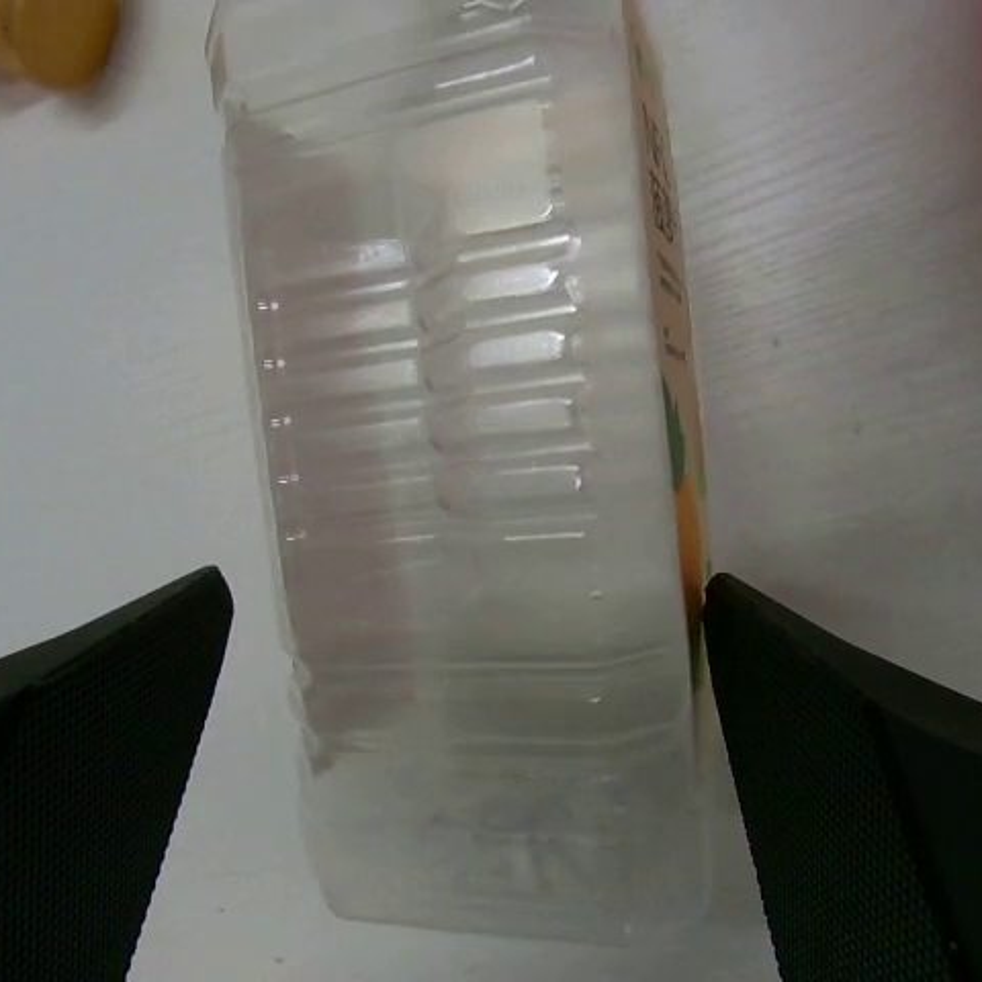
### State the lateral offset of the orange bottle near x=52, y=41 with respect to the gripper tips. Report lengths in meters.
Should be 0.116m to the left.

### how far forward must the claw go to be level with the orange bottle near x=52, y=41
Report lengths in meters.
0.150m from the fingertips.

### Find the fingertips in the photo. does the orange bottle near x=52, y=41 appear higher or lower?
In the photo, the orange bottle near x=52, y=41 appears higher than the fingertips.

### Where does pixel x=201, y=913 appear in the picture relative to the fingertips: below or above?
Pixel x=201, y=913 appears below the fingertips in the picture.

